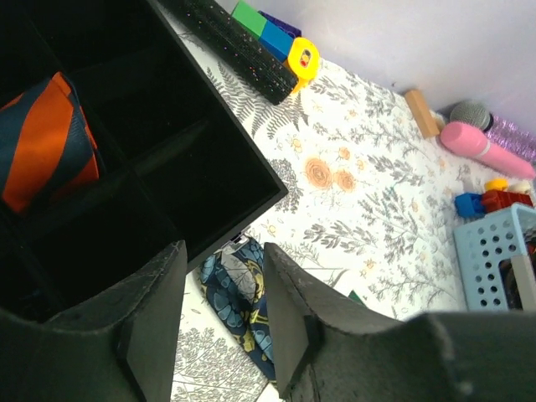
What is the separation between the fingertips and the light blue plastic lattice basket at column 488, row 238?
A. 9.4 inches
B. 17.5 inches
B. 17.5 inches
